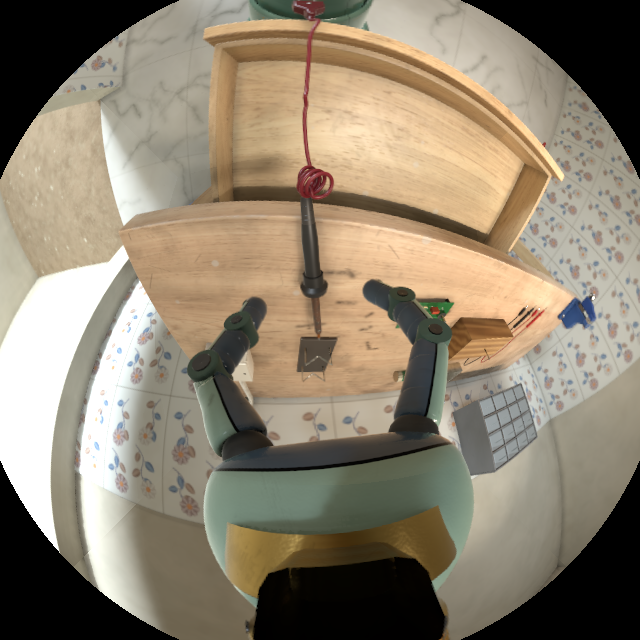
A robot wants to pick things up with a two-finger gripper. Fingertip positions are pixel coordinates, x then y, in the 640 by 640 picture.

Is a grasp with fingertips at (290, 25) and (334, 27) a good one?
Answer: No

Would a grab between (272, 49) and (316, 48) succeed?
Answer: No

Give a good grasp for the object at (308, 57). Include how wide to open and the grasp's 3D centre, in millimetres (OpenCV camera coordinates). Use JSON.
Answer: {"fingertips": [[292, 88], [319, 88]], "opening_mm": 27, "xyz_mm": [-14, -227, 115]}

